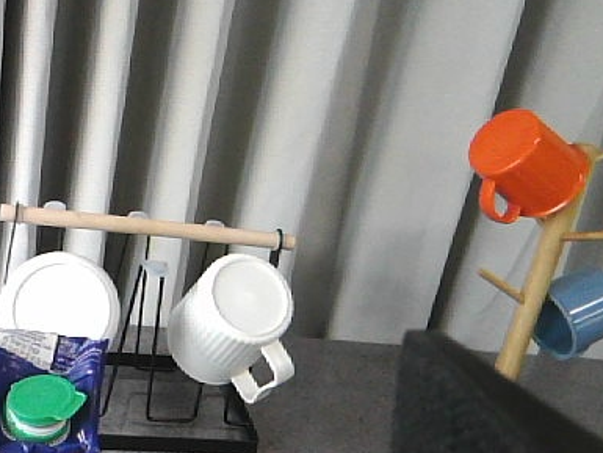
### What is the depth value of the green cap, in cm? Just the number.
35

### Looking at the green cap, how wide is it, in cm? Just the number.
3

